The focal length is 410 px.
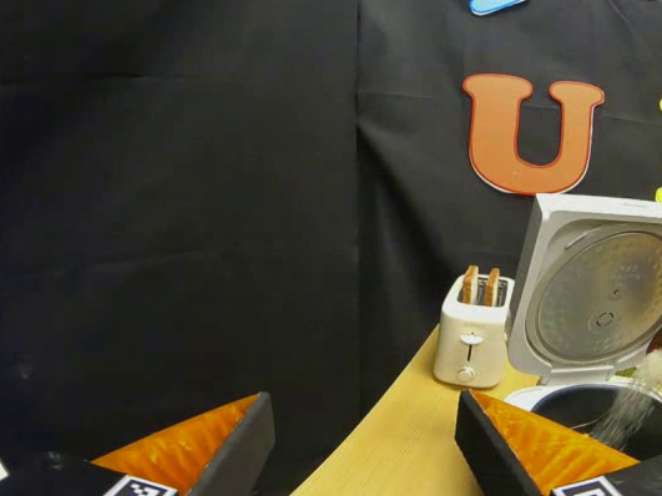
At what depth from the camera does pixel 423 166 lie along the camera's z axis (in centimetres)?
84.7

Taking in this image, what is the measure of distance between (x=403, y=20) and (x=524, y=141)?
0.430m

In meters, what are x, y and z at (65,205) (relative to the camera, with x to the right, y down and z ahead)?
(-0.423, -0.069, 0.525)

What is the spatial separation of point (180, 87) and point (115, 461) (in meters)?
0.661

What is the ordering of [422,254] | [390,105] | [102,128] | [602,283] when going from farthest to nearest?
[422,254], [390,105], [102,128], [602,283]

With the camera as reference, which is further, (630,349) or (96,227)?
(96,227)

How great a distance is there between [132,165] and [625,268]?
696 millimetres

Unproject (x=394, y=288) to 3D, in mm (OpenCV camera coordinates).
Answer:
(156, 115, 973)

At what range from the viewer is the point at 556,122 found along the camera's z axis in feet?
2.327

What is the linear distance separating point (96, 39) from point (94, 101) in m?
0.119

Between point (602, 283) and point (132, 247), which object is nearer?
point (602, 283)

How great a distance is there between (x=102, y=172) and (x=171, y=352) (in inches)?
15.32

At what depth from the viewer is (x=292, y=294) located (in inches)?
33.91

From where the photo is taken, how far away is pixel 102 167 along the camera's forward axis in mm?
551

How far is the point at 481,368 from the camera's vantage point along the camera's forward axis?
1.951 feet

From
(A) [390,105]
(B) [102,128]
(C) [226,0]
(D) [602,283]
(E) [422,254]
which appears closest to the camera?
(D) [602,283]

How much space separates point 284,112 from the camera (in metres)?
0.744

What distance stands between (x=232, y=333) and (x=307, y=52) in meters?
0.673

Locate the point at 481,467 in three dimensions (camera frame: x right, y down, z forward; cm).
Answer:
(4.8, 8.6, 10.9)

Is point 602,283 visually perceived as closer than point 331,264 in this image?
Yes

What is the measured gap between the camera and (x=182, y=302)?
27.53 inches

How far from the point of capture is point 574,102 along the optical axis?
0.677 meters

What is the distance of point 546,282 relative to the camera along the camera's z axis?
0.339m
